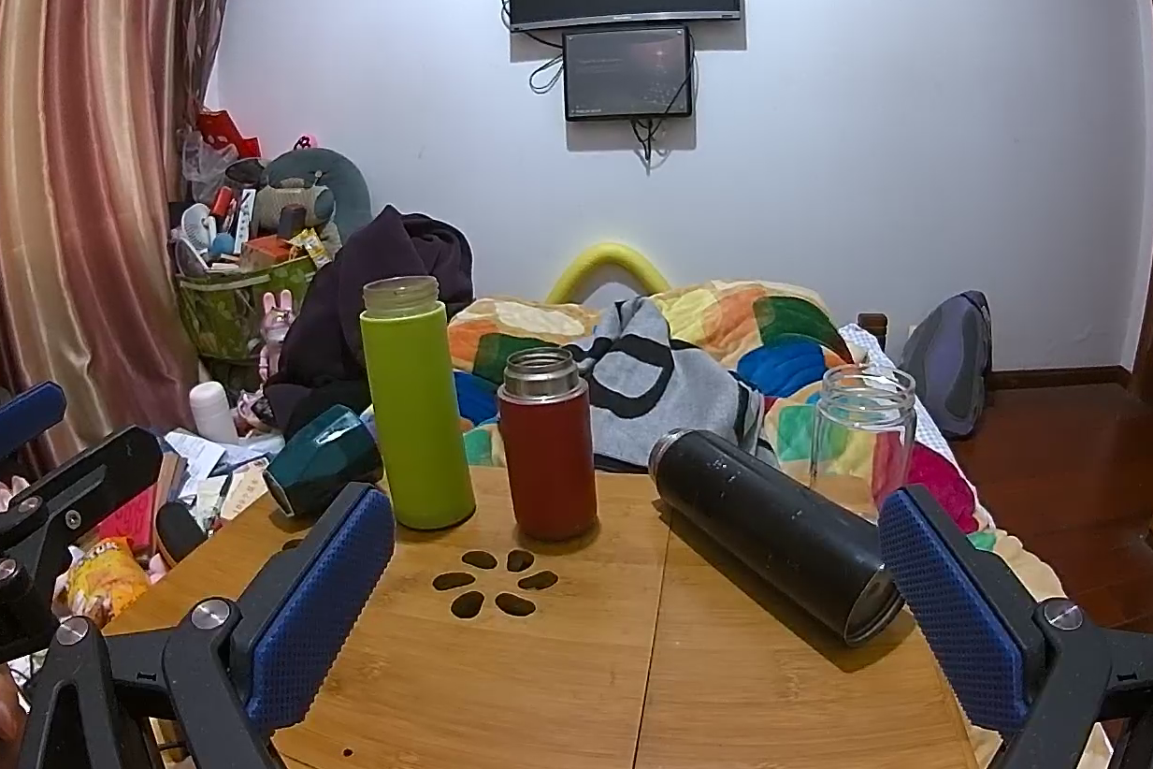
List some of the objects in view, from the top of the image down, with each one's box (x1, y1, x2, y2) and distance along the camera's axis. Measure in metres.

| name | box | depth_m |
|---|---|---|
| green bottle | [360, 277, 476, 530] | 0.350 |
| colorful blanket | [449, 282, 854, 466] | 0.962 |
| gray backpack | [900, 291, 992, 439] | 1.607 |
| gray cloth | [569, 297, 773, 472] | 0.692 |
| red bottle | [498, 347, 598, 541] | 0.350 |
| clear glass jar | [809, 365, 916, 504] | 0.319 |
| black cylindrical bottle | [649, 431, 903, 646] | 0.277 |

